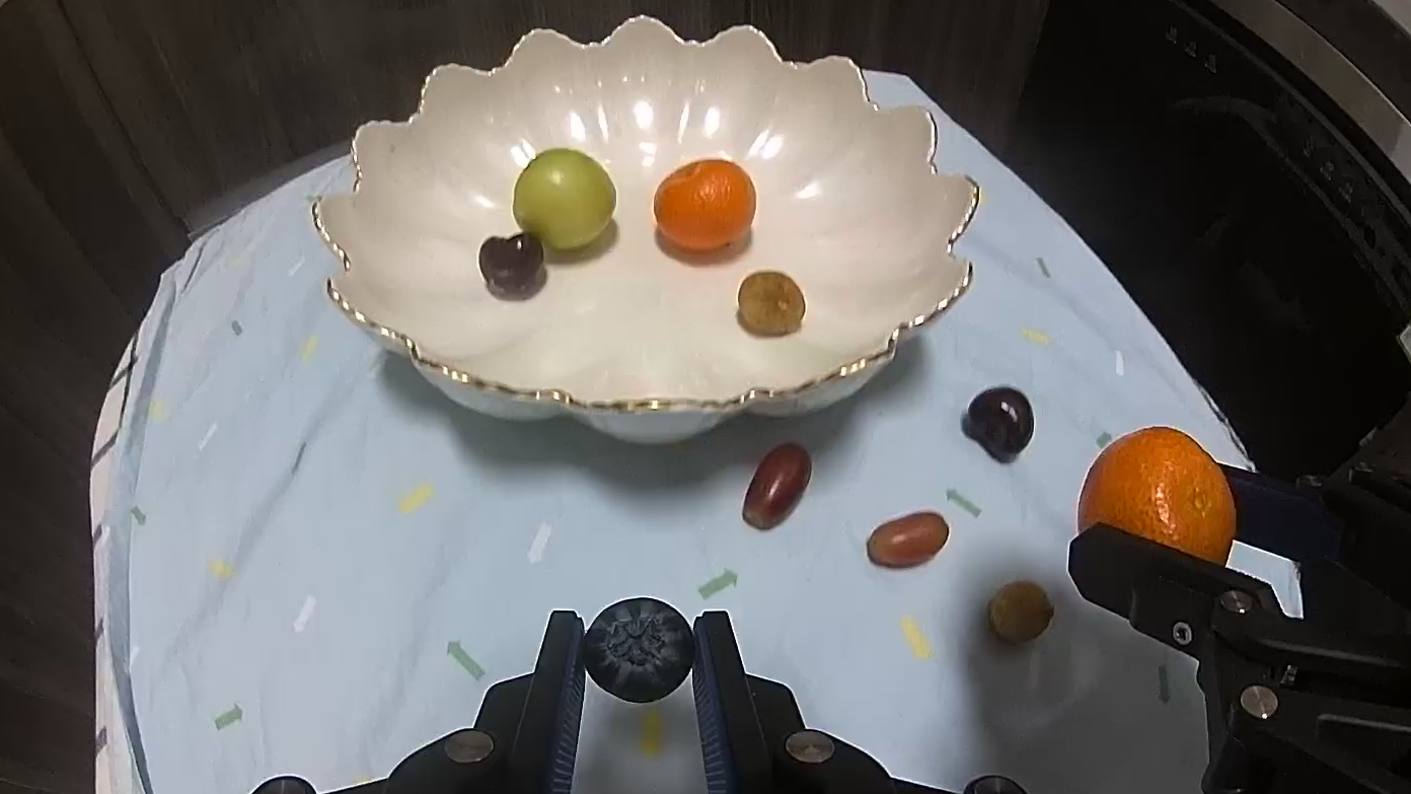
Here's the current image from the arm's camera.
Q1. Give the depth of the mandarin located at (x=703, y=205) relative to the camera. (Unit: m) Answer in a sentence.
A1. The mandarin located at (x=703, y=205) lies at roughly 0.256 m from the camera.

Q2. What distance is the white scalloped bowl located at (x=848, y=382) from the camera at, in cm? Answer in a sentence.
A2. Along the camera's viewing axis, the white scalloped bowl located at (x=848, y=382) is 18.2 cm out.

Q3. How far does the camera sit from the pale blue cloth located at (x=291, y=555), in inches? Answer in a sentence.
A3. The pale blue cloth located at (x=291, y=555) lies at roughly 8.7 in from the camera.

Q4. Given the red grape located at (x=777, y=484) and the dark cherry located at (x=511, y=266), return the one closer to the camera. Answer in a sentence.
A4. Looking at the red grape located at (x=777, y=484) and the dark cherry located at (x=511, y=266), the camera sits closer to the red grape.

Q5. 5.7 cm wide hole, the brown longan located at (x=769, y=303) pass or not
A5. yes

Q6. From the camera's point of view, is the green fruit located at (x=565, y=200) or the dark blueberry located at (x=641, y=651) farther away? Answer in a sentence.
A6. Between the dark blueberry located at (x=641, y=651) and the green fruit located at (x=565, y=200), the one lying at greater depth is the green fruit.

